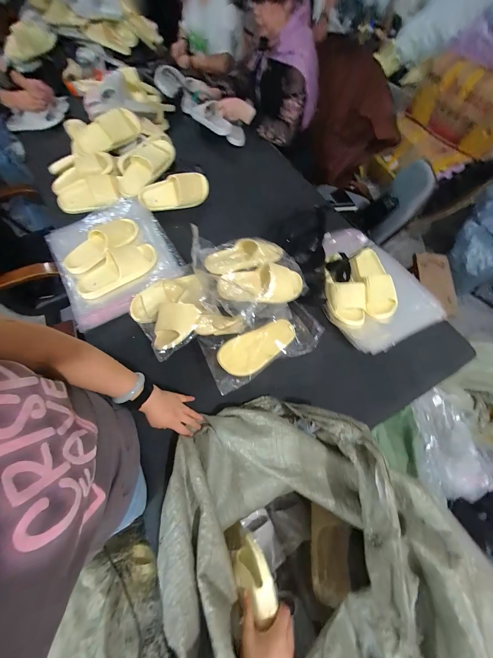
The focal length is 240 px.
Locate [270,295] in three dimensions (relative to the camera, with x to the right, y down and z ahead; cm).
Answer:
(6.3, -8.9, 63.1)

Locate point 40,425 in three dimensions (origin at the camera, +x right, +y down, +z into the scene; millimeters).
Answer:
(-213, 100, 246)

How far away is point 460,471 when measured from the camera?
81.3 centimetres

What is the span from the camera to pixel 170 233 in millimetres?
903

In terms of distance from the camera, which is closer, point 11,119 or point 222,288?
point 222,288

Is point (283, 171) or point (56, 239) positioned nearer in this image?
point (56, 239)

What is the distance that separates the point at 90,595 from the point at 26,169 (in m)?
1.764

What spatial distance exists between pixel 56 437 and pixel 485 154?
101.98 inches

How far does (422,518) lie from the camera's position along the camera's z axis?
0.437 m

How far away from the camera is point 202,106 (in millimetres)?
1066

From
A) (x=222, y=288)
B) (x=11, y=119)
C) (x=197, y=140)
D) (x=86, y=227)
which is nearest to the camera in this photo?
(x=222, y=288)

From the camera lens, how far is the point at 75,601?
62.7 centimetres

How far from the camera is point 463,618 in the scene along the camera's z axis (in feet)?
1.156

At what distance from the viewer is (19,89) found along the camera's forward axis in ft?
3.604

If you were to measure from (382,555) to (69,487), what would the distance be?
50.5 cm

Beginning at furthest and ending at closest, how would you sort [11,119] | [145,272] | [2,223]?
[2,223] > [11,119] > [145,272]

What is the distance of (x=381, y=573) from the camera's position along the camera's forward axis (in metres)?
0.401

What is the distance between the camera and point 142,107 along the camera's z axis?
1.016m

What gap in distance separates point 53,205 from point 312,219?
1517mm

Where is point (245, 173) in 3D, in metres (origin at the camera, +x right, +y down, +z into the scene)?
(-0.006, -0.705, 1.072)

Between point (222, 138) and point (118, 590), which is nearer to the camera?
point (118, 590)

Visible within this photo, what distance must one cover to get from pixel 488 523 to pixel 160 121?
2037mm

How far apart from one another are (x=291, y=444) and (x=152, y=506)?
33.9 centimetres
